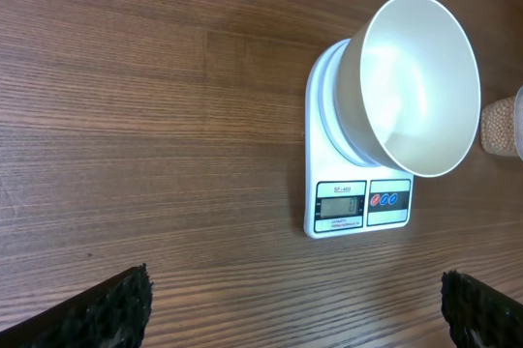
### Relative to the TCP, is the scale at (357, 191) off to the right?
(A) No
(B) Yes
B

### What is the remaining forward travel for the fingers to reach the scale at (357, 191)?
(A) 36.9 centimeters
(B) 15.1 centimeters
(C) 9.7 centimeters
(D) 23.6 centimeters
D

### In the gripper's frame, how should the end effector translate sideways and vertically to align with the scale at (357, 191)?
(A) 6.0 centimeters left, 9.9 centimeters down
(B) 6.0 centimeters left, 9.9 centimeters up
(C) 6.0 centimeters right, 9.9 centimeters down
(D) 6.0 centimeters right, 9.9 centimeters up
C

